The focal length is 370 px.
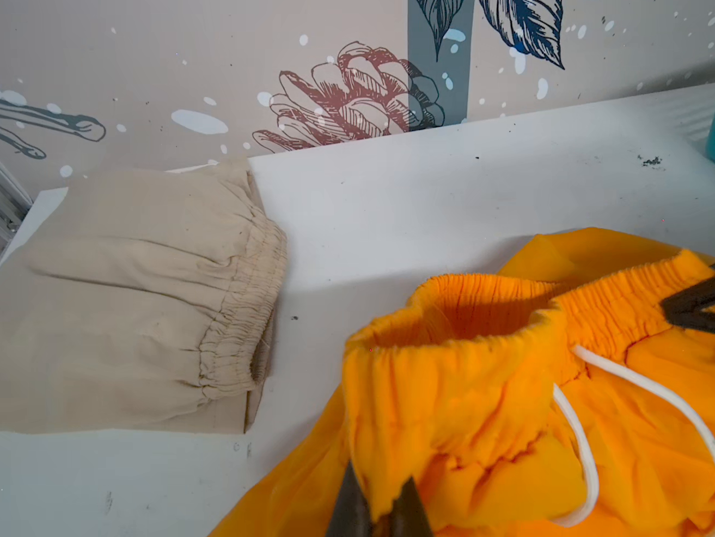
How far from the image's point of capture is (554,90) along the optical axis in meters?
0.526

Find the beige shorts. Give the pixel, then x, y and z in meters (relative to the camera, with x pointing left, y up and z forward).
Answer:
[125, 307], at (0.180, -0.028, 0.295)

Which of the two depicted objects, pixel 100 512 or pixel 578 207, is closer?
pixel 100 512

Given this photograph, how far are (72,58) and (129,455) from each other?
1.308 feet

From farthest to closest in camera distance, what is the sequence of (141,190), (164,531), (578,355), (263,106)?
(263,106) > (141,190) > (164,531) > (578,355)

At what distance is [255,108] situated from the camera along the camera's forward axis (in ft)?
1.597

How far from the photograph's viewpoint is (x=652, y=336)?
20.8 cm

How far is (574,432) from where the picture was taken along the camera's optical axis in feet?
0.604

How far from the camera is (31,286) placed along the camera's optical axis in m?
0.305

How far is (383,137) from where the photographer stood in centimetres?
51.4

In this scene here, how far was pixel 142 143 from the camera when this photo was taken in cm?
49.5

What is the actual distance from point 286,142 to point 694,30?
595 millimetres

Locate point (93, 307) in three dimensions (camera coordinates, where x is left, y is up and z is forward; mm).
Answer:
(203, -28, 294)

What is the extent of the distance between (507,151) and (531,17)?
0.160m

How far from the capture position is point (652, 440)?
0.641 ft

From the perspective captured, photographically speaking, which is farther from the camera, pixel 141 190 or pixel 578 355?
pixel 141 190

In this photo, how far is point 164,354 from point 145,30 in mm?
342

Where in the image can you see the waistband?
(504, 319)

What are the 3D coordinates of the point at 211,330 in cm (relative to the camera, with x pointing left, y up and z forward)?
(11.6, -4.6, 30.1)
